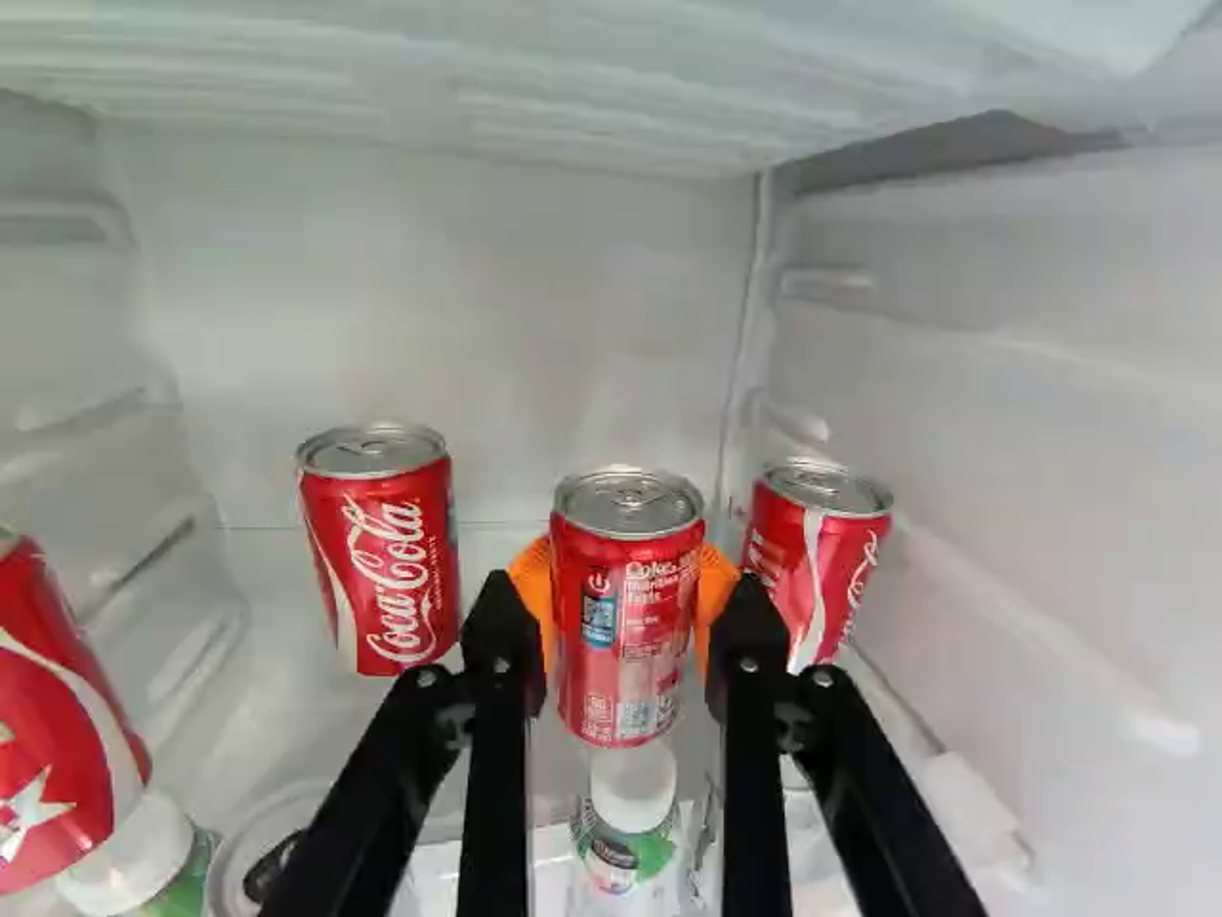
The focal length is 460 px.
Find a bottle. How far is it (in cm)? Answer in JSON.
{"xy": [625, 822], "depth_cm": 20.0}
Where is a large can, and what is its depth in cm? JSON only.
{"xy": [646, 564], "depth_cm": 13.9}
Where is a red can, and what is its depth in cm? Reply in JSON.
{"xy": [375, 482], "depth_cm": 16.9}
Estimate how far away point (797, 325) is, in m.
0.29
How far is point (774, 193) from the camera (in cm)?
30.1
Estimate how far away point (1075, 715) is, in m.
0.15
